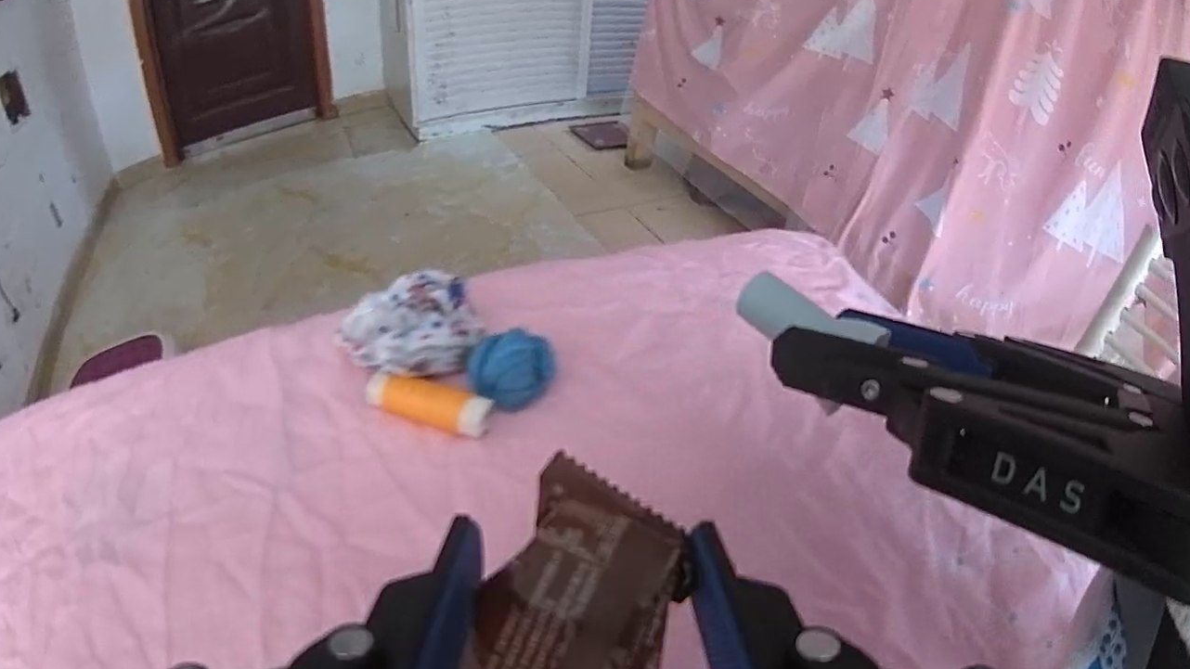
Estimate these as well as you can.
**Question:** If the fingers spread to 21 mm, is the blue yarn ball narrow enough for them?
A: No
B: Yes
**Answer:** A

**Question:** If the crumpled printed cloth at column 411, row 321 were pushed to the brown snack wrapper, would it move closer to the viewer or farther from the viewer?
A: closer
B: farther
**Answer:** A

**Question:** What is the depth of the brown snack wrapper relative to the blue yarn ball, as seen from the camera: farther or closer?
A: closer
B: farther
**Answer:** A

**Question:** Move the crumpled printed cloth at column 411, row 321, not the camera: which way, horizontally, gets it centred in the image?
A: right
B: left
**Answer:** A

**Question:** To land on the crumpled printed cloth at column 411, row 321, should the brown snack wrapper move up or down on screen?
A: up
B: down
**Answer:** A

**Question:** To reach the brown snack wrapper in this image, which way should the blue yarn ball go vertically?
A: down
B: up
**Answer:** A

